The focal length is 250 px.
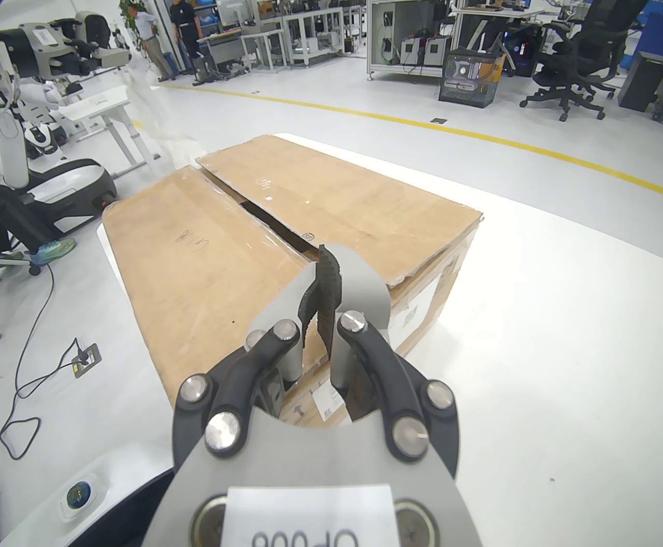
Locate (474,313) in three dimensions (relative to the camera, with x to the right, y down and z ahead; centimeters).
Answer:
(20.0, 5.7, 30.7)

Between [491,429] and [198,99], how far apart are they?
15.856ft

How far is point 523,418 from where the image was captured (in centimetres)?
22.9

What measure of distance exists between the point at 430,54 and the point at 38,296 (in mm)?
4055

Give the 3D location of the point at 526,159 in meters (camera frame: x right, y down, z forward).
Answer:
(1.463, -0.768, 1.597)

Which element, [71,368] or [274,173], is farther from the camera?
[71,368]

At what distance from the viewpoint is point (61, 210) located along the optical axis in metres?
1.55

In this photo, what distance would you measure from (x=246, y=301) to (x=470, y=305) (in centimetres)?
29.1

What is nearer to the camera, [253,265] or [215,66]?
[253,265]

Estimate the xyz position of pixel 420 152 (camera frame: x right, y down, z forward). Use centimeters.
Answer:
(78.2, -88.0, 181.2)

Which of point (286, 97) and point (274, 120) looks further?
point (286, 97)

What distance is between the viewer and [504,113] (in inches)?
82.57

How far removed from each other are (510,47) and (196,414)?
178.59 inches

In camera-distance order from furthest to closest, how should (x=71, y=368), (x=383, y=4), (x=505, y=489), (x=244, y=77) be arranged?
(x=244, y=77)
(x=383, y=4)
(x=71, y=368)
(x=505, y=489)

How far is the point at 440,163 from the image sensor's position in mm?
1682

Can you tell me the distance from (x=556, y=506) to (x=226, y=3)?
20.799 feet

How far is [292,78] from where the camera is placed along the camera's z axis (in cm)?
370.8

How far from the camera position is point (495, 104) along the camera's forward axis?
2.24 meters

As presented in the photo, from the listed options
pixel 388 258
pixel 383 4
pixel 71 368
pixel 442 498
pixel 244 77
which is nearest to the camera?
pixel 442 498

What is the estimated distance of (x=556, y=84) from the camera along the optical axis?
1.98m

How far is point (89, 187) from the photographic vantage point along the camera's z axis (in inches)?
63.10

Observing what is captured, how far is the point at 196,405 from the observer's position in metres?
0.07

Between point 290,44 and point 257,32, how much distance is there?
586mm
